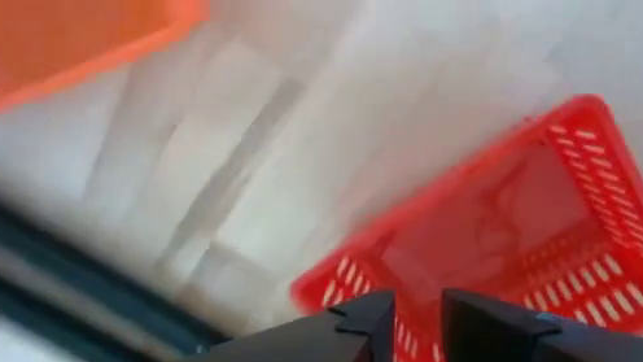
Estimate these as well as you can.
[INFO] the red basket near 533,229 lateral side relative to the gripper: right
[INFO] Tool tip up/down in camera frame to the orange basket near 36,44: up
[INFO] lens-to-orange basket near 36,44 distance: 7.8in
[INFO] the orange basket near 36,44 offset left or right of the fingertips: left: 6.9in
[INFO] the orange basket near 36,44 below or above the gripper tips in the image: above
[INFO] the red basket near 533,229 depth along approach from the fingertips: 4.8in
